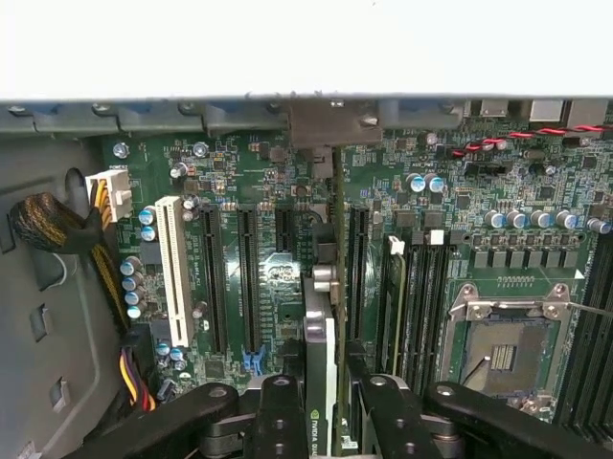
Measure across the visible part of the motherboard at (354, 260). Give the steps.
Physical size ≈ 27.7 cm
Edge pixels: (119, 249), (592, 272)
Apparent size = √((592 − 119)² + (272 − 249)²) = 474 px
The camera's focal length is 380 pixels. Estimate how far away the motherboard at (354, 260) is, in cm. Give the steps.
Distance from the camera = focal length × physical size ÷ apparent size = 380 × 27.7 ÷ 474 = 22.2 cm
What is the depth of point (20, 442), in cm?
15.0
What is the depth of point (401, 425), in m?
0.08
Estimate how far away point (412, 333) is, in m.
0.23
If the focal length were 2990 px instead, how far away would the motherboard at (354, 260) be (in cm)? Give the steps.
Distance from the camera = focal length × physical size ÷ apparent size = 2990 × 27.7 ÷ 474 = 174.7 cm
